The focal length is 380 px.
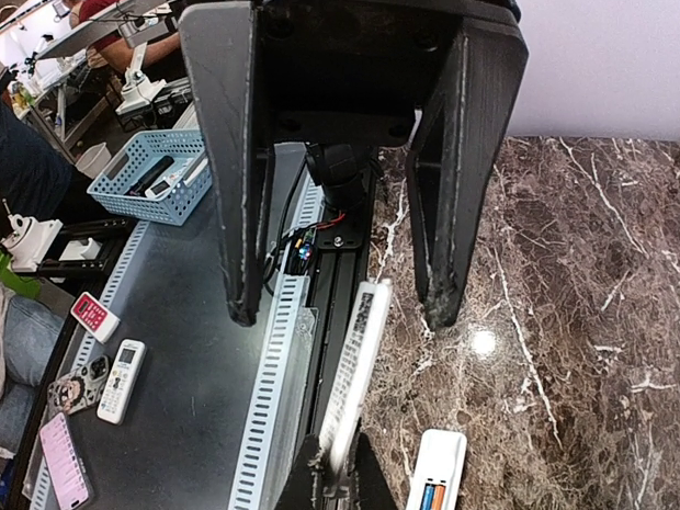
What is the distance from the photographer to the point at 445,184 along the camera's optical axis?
0.084 metres

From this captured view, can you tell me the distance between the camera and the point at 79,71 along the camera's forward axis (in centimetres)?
248.5

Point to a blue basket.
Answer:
(144, 166)

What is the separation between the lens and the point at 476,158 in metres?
0.081

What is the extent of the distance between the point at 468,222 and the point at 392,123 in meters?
0.062

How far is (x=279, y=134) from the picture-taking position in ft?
0.443

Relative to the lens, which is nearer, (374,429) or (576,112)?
(374,429)

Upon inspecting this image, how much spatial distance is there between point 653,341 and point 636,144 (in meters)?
0.424

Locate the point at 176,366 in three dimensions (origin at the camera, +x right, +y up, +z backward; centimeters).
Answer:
(-23.5, -16.0, -48.8)

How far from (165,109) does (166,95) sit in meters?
0.044

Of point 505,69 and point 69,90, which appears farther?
point 69,90

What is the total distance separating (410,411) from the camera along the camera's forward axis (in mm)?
392

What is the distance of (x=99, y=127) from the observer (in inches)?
116.91

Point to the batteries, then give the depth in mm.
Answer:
(431, 503), 310 mm

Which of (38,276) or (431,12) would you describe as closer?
(431,12)

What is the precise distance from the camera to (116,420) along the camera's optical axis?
426mm

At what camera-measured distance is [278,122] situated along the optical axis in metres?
0.130

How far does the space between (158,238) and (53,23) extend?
3585mm

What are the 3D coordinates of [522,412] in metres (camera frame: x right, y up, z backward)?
(0.203, -0.174, -0.358)
